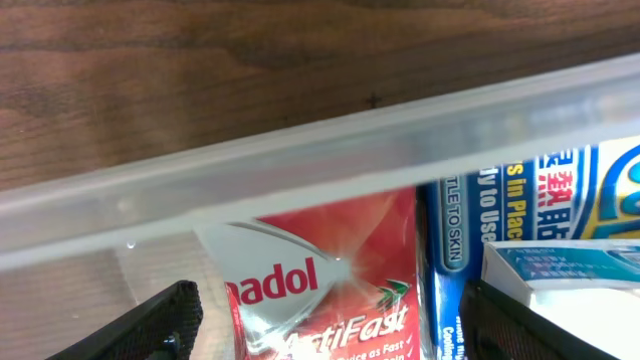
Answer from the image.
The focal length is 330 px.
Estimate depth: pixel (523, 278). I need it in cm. The camera is 8.0 centimeters from pixel (523, 278).
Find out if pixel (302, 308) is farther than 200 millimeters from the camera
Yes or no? no
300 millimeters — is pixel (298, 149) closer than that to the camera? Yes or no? yes
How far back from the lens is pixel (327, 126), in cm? 12.4 centimeters from the camera.
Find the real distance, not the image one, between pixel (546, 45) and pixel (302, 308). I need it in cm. I'd say 12.7 centimeters.
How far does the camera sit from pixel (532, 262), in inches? The depth is 3.3 inches.
